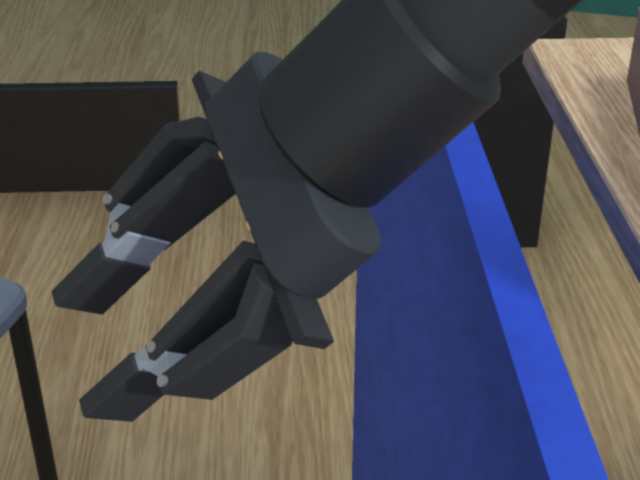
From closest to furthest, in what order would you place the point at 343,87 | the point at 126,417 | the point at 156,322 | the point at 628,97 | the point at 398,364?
the point at 343,87 < the point at 126,417 < the point at 398,364 < the point at 628,97 < the point at 156,322

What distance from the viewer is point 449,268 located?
555mm

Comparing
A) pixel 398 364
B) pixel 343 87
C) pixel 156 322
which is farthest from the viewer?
pixel 156 322

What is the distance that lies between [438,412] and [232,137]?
286 mm

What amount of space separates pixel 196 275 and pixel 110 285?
1.81 m

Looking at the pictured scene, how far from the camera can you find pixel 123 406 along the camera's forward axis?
41.6 cm

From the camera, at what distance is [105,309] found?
455 mm

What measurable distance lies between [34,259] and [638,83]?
5.408ft

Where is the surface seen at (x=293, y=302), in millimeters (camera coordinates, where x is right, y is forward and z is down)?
(-9, 356, 22)

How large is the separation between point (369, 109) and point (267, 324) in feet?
0.29

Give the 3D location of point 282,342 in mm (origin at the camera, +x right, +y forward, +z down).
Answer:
(-14, 376, 37)

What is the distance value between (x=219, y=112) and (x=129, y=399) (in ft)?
0.40

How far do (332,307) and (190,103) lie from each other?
1.08 m

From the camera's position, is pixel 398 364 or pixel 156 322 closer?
pixel 398 364

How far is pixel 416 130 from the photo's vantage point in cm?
33.5

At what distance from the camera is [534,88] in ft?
6.96

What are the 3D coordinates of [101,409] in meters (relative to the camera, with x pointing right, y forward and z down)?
(-0.087, 0.411, 0.068)

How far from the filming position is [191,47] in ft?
10.99

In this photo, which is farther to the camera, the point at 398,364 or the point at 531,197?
the point at 531,197

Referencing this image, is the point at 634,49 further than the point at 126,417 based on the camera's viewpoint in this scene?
Yes

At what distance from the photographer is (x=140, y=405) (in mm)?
420

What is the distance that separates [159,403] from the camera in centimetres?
189.0

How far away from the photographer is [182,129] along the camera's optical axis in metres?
0.41
